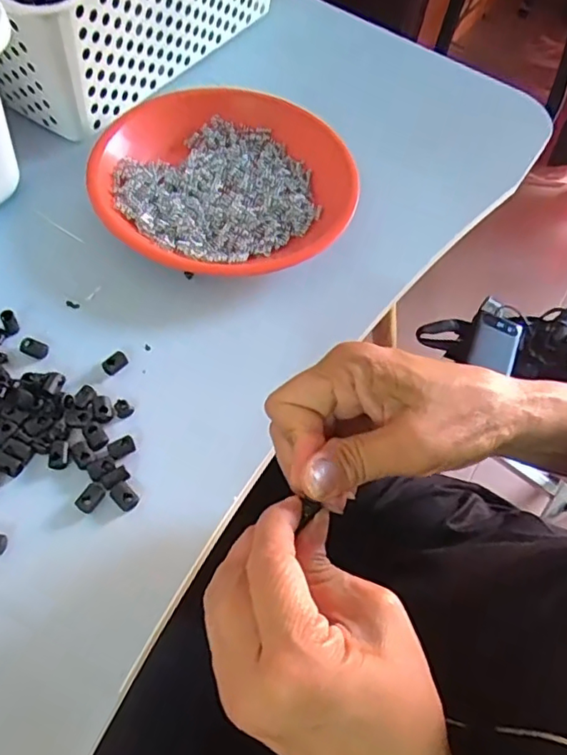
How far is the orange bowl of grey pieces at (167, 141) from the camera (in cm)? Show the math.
Edges: (86, 183), (360, 183)
True size ~ 21.1 cm
Size in pixels = 360 - 86 = 274 px
Focal length ~ 570 px
Depth = focal length * true size / size in pixels = 570 * 21.1 / 274 = 43.9 cm
